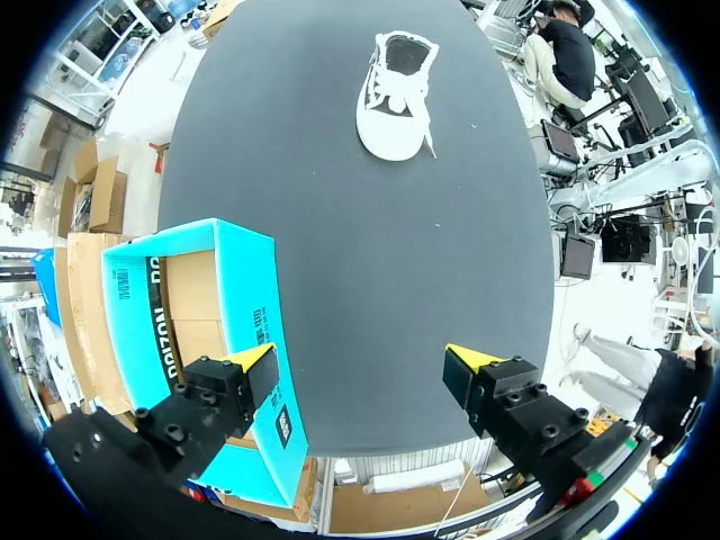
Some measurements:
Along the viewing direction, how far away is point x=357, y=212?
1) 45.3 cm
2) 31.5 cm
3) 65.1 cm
2
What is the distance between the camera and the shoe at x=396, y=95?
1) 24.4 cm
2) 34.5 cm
1
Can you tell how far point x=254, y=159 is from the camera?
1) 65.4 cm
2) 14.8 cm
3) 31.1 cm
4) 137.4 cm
3
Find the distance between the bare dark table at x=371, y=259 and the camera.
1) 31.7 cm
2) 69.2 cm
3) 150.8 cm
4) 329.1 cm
1
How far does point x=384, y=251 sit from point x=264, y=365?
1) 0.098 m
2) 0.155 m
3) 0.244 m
3
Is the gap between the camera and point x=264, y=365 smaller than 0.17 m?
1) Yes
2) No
1
